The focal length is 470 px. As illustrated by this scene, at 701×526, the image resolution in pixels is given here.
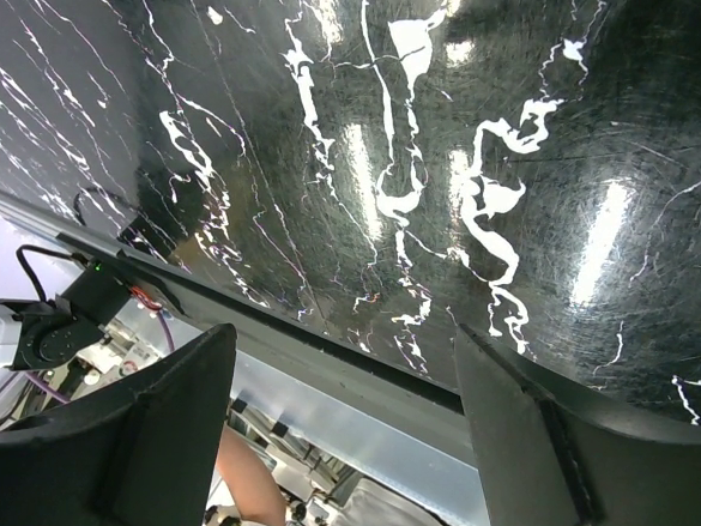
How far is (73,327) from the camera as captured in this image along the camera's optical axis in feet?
1.729

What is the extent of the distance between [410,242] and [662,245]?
4.02 inches

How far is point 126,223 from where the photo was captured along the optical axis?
0.429 m

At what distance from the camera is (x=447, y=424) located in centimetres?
39.6

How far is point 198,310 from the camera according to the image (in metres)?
0.537

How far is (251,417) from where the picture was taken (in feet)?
3.219

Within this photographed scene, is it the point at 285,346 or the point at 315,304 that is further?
the point at 285,346

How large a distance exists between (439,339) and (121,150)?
24.1 cm

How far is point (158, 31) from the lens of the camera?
197 mm

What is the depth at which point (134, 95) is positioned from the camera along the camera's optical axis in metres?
0.247

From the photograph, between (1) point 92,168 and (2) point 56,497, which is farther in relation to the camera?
(1) point 92,168

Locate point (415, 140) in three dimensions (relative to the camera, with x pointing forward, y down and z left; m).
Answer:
(0.171, -0.044, -0.023)

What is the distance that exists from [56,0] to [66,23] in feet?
0.037

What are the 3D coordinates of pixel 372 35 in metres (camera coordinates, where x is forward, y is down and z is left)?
(0.147, -0.071, -0.007)

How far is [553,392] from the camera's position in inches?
3.50

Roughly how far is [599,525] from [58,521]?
0.075m

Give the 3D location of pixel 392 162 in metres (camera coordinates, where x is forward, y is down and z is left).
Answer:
(0.186, -0.040, -0.017)

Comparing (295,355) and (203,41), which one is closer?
(203,41)

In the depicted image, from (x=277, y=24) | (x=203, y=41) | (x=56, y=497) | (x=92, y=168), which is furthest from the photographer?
(x=92, y=168)

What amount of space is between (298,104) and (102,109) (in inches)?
6.25

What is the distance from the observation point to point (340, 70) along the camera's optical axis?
0.163m

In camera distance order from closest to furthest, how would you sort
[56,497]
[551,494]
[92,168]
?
[56,497]
[551,494]
[92,168]

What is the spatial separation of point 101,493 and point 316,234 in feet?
0.658
